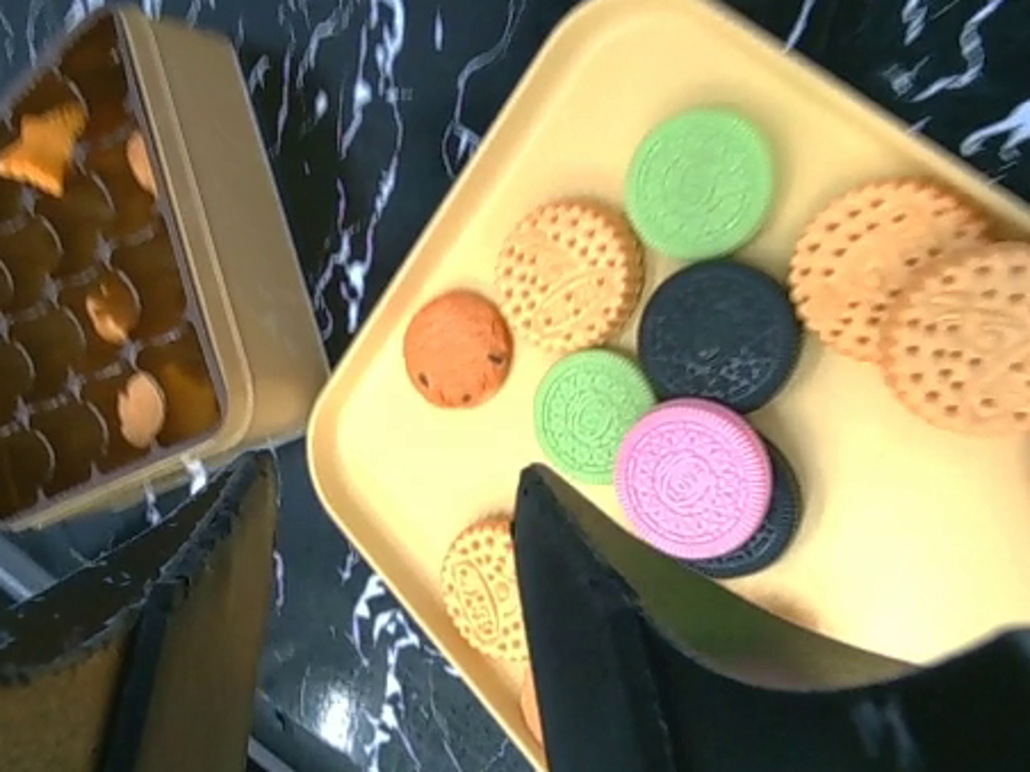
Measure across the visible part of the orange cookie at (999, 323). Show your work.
Physical span ≈ 4.6 cm
Edge pixels: (999, 244), (999, 433)
Apparent span = 433 - 244 = 189 px
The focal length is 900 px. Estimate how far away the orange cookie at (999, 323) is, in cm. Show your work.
Depth = focal length · physical span / apparent span = 900 · 4.6 / 189 = 21.9 cm
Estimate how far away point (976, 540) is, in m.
0.228
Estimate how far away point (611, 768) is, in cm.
8.0
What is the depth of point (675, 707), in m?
0.061
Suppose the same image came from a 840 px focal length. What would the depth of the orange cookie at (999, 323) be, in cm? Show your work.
Depth = focal length · physical span / apparent span = 840 · 4.6 / 189 = 20.4 cm
